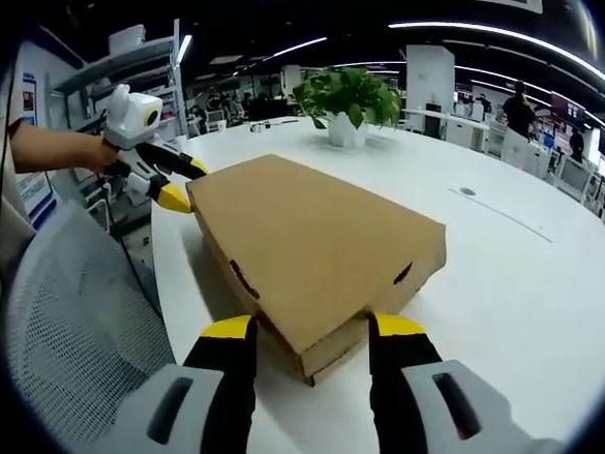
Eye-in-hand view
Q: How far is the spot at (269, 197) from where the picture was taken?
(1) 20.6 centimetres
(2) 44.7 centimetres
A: (1)
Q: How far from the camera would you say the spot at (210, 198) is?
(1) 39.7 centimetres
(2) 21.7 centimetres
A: (2)
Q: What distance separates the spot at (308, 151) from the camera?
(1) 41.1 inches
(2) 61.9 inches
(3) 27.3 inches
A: (3)
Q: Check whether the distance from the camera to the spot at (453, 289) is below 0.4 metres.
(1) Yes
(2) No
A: (1)
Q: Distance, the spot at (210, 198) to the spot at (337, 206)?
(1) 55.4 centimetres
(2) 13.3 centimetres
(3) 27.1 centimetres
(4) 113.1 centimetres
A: (2)
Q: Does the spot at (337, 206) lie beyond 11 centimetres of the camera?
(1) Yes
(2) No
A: (1)
